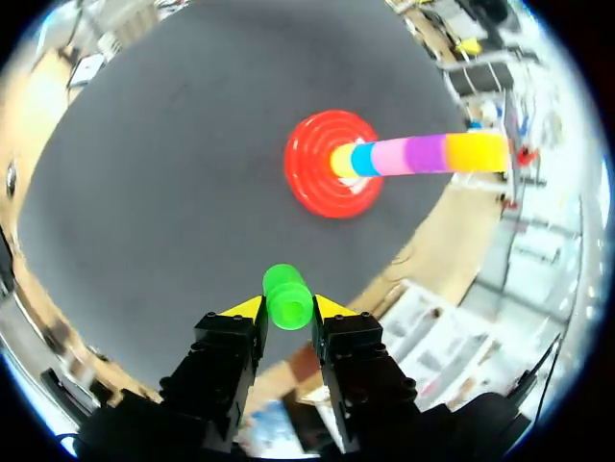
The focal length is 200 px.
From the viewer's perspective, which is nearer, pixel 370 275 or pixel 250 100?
pixel 250 100

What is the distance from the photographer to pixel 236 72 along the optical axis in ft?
0.761

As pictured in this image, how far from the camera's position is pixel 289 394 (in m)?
1.348

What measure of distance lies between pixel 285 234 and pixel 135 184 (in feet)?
0.808

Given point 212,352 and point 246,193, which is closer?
point 212,352

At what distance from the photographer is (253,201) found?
0.283m

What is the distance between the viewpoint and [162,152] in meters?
0.230

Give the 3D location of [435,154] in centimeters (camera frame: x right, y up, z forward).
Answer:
(11.5, 5.9, 13.3)

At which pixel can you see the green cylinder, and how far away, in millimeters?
(287, 297), 105 millimeters

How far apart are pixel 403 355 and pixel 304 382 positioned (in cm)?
76.4

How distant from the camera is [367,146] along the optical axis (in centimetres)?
21.5

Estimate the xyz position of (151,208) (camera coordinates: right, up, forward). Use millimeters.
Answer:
(-210, 24, 240)

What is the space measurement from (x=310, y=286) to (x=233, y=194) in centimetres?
19.6

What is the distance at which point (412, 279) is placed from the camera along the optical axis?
1374mm

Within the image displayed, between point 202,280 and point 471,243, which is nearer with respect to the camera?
point 202,280

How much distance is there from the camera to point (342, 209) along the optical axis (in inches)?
11.84

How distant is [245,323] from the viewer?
8.4 centimetres

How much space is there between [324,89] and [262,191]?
19.5 cm
